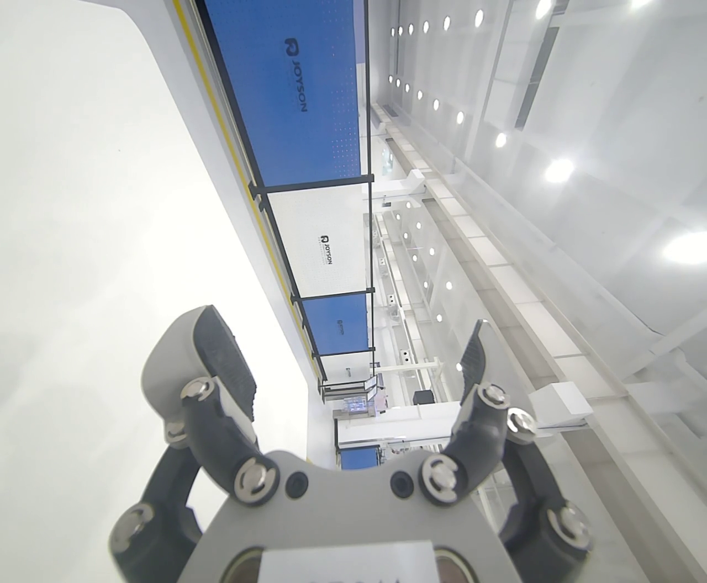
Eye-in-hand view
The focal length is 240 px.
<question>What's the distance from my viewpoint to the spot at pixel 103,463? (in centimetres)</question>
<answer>Approximately 18.6 centimetres</answer>
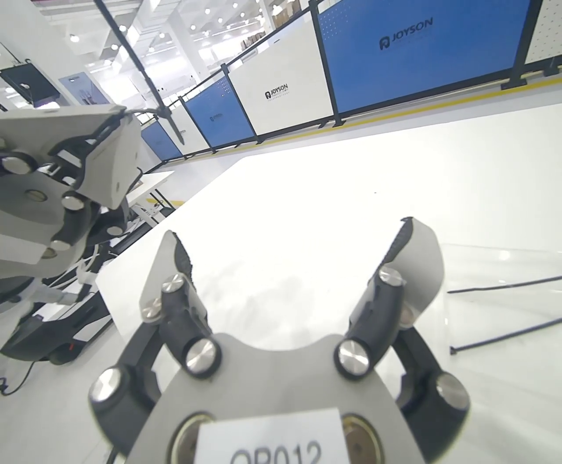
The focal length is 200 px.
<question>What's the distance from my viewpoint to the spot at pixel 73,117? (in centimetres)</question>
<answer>Approximately 9.0 centimetres</answer>
